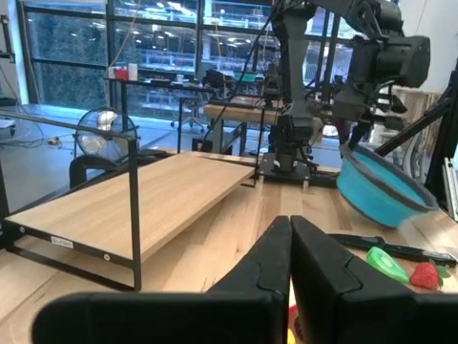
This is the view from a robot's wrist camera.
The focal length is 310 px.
Distance, please: fingertips to the knife at pixel <410, 253>.
Options: 21.7 cm | 44.3 cm | 5.2 cm | 10.7 cm
44.3 cm
